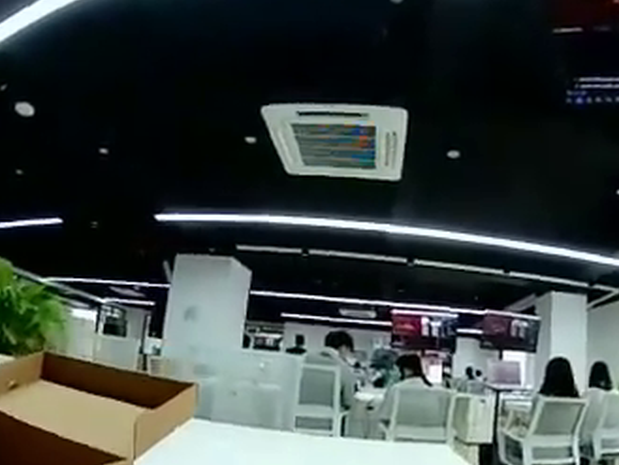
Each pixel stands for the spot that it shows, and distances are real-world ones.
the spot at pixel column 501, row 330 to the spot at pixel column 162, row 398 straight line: 11.0 ft
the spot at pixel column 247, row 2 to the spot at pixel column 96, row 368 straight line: 6.9 ft
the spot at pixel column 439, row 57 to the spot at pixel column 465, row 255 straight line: 9.5 ft
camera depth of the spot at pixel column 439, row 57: 6.9 ft
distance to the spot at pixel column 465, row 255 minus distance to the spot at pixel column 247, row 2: 8.1 ft
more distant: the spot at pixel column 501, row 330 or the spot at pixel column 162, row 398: the spot at pixel column 501, row 330
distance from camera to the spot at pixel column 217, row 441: 2.7 ft
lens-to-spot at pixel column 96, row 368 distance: 1.6 ft
